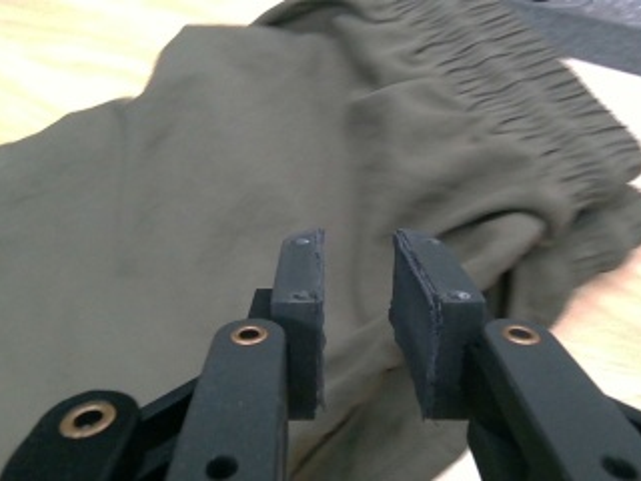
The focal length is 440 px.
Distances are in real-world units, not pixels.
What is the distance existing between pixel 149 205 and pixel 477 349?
0.176 meters

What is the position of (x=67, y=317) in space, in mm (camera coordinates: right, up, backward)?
(-112, -34, -192)

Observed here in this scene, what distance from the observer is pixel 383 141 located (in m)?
0.185

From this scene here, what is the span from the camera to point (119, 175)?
0.221 metres

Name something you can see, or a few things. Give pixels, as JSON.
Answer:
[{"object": "ribbed band", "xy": [509, 91]}]

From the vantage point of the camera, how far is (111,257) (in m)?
0.202

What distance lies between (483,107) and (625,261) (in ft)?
0.286

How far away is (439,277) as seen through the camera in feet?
0.265

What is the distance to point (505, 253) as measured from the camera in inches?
5.63

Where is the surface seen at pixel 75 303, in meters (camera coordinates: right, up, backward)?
(-0.110, -0.028, -0.195)

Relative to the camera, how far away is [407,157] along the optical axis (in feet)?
0.578

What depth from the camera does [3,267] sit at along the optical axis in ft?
0.685

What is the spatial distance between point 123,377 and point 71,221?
3.45 inches

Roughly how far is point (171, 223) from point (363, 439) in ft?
0.412

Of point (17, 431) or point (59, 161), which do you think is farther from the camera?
point (59, 161)

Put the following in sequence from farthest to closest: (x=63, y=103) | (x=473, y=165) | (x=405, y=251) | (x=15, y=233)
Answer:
(x=63, y=103)
(x=15, y=233)
(x=473, y=165)
(x=405, y=251)

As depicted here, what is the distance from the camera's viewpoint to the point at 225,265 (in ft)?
0.623

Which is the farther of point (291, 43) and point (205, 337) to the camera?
point (291, 43)
